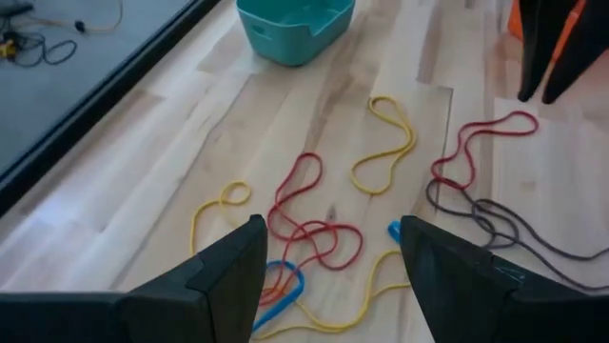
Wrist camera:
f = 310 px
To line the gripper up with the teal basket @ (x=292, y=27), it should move 2.7 cm left and 9.1 cm up.
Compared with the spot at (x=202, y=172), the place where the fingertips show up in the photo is lower.
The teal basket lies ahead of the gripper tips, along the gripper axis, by 26.4 cm.
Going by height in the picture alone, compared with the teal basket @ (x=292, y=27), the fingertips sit lower.
